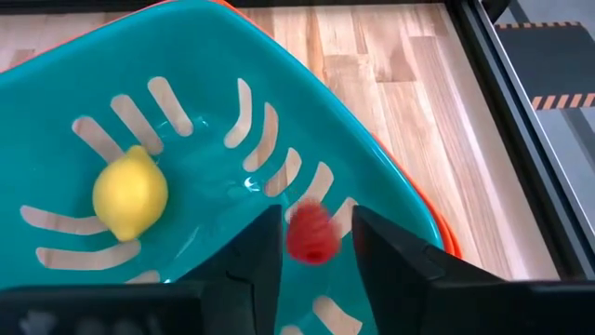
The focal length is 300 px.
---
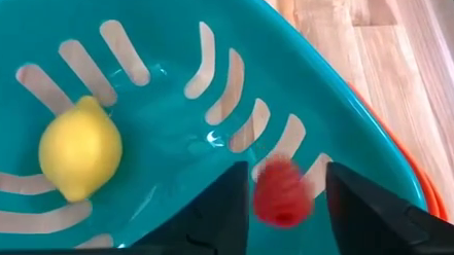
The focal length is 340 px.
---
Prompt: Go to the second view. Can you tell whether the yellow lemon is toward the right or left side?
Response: left

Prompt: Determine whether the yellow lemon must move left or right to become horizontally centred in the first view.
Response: right

